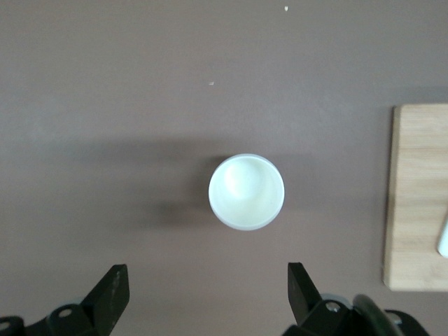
The gripper's remaining advance to be level with the board located at (x=415, y=197) is 0.17 meters.
Lining the jaws up with the board located at (x=415, y=197) requires a translation of 0.25 meters right and 0.01 meters up.
